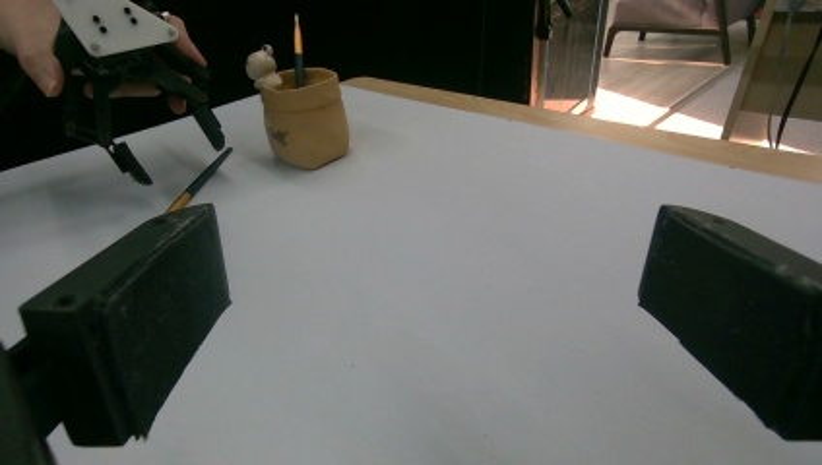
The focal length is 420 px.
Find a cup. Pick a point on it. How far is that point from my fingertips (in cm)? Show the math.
Where the fingertips would meet: at (443, 256), depth ≈ 11.2 cm
Cup: at (303, 111), depth ≈ 36.5 cm
Forward = object depth − fingertip depth = 36.5 − 11.2 = 25.3 cm
Right of the fingertips ≈ -10.1 cm
Down from the fingertips ≈ -11.1 cm
Distance = √(forward² + right² + down²) = √(25.3² + (-10.1)² + (-11.1)²) = 29.4 cm
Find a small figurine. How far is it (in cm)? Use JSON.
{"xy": [260, 62], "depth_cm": 37.1}
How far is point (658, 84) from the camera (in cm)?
248.7
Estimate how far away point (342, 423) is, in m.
0.179
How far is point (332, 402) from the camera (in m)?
0.188
